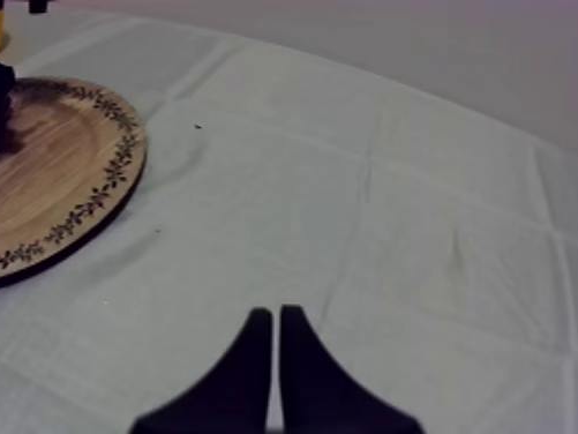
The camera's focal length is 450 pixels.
Q1. What's the as-the-crow-flies distance from point (344, 98) to point (57, 173), in cm?
A1. 33.2 centimetres

Q2. Find the board. Give the pixel, then the depth in cm.
A2. (21, 196), 31.4 centimetres

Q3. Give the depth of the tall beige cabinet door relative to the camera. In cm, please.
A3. No tall beige cabinet door visible

